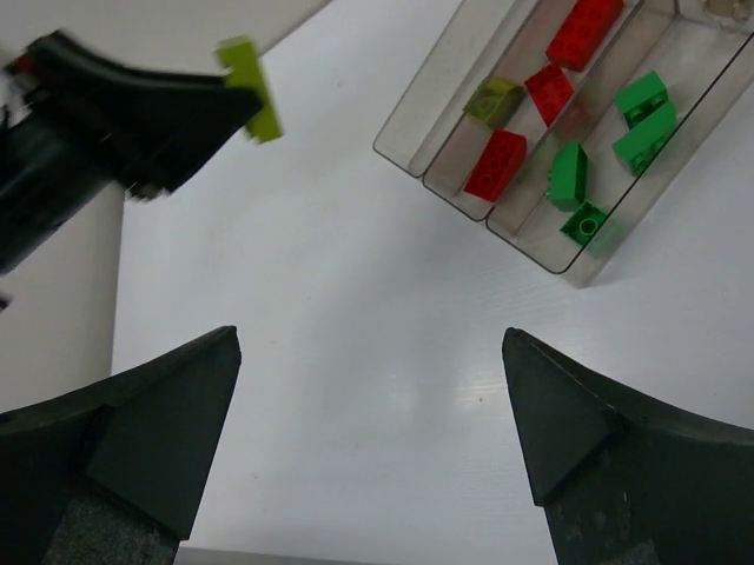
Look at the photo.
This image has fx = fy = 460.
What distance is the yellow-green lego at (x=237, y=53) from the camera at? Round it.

29 cm.

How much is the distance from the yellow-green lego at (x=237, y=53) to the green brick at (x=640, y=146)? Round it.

29 cm.

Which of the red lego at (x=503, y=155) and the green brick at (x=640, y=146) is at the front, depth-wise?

The green brick.

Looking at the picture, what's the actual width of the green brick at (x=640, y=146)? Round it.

2 cm.

